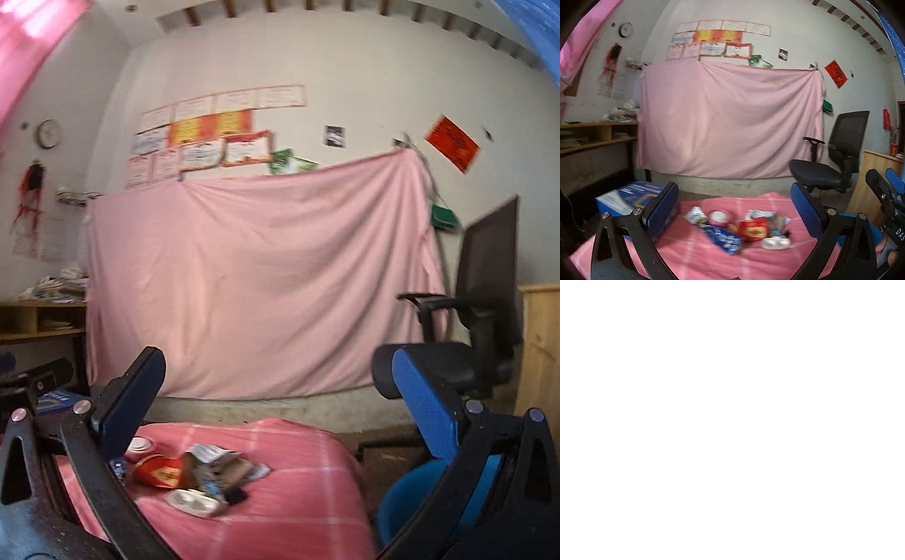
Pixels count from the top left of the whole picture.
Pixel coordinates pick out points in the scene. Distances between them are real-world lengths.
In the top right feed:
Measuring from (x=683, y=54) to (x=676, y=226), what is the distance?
1.514 metres

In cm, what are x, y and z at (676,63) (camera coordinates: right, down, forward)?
(-59.3, -86.0, 109.5)

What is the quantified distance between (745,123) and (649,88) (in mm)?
1051

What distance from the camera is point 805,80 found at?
1.114 m

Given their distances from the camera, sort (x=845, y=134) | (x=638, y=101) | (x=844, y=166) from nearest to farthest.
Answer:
(x=844, y=166), (x=845, y=134), (x=638, y=101)

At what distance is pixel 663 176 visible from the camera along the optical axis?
50.77 inches

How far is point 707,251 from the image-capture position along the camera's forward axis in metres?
0.186

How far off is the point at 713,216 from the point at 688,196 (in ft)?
3.639

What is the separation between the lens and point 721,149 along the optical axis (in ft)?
3.972

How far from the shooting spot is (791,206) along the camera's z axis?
0.357 m

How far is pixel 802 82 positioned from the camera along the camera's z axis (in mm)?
1117

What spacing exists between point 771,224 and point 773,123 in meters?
1.028

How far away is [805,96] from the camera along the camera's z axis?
113.5 cm

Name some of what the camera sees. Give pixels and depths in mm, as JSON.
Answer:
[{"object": "flat blue box", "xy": [722, 238], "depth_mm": 212}, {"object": "red packet", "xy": [754, 230], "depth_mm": 243}, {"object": "white plastic blister", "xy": [775, 243], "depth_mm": 210}, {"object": "black office chair", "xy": [834, 159], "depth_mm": 917}, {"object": "pink sheet", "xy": [730, 120], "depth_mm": 1187}, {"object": "pink tape roll", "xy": [719, 217], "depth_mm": 281}]

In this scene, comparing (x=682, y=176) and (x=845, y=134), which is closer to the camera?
(x=845, y=134)

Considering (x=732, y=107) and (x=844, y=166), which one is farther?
(x=732, y=107)

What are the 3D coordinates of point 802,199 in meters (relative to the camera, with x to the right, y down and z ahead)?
(0.051, 0.039, 0.081)

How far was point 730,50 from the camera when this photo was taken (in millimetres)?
1117
